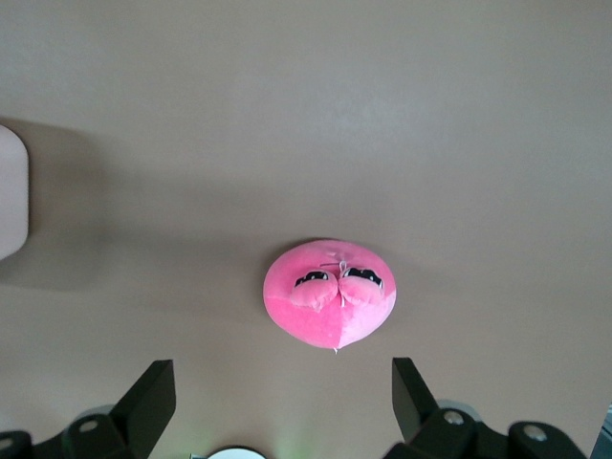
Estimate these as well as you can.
to reach the round bright pink plush toy do the jaws go right?

yes

Moving forward 40 cm along where it's aimed, does the hand stay short of the round bright pink plush toy?

no

